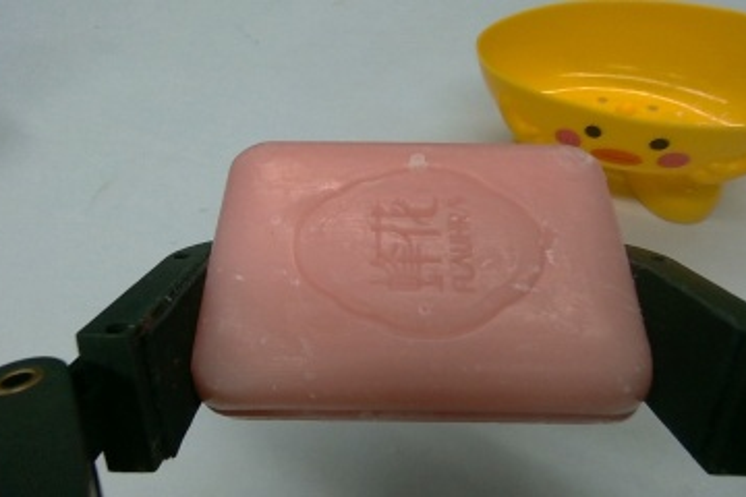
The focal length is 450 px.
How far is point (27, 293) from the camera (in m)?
0.217
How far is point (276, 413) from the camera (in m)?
0.074
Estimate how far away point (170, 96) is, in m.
0.296
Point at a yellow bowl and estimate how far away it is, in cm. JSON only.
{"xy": [666, 85], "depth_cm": 19.0}
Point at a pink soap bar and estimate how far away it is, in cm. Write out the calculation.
Pixel: (419, 286)
Endpoints: (209, 278), (634, 284)
Size in pixels = sqrt((634 - 209)**2 + (284 - 278)**2) = 425 px
Actual size ~ 7.4 cm
Depth = focal length * actual size / size in pixels = 450 * 7.4 / 425 = 7.8 cm
